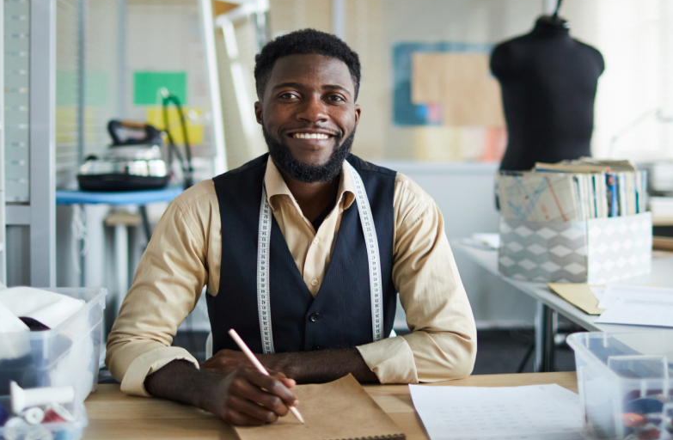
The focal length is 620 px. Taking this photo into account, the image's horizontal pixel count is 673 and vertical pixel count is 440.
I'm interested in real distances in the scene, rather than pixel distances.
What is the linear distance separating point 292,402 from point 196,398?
7.4 inches

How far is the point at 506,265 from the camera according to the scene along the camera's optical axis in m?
1.96

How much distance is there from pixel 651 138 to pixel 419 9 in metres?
1.78

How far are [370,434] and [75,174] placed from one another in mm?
2687

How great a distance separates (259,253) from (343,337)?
0.84 feet

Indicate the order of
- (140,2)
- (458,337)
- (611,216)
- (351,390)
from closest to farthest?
1. (351,390)
2. (458,337)
3. (611,216)
4. (140,2)

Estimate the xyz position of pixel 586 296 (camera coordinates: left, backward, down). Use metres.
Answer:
(-0.68, -1.66, 0.21)

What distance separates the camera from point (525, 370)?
3.19m

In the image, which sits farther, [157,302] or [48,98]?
[48,98]

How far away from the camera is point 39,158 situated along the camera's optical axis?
2.09 meters

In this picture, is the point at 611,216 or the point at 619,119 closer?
the point at 611,216

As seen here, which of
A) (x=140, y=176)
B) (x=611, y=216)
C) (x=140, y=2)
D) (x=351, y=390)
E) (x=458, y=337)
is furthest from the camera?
(x=140, y=2)

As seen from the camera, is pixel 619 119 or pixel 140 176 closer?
pixel 140 176

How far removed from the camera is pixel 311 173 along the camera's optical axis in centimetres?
139

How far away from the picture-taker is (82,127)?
3270 millimetres

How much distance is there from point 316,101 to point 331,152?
0.12m

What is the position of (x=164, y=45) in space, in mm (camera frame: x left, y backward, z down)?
(1078, -3864, -1097)

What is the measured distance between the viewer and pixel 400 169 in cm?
393

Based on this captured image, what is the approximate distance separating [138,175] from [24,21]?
86cm

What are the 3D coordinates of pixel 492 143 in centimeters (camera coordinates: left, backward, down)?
(-102, -405, -50)

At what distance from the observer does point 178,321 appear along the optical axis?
4.28 feet

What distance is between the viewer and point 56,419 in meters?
0.74

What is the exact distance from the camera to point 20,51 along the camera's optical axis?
6.74 ft
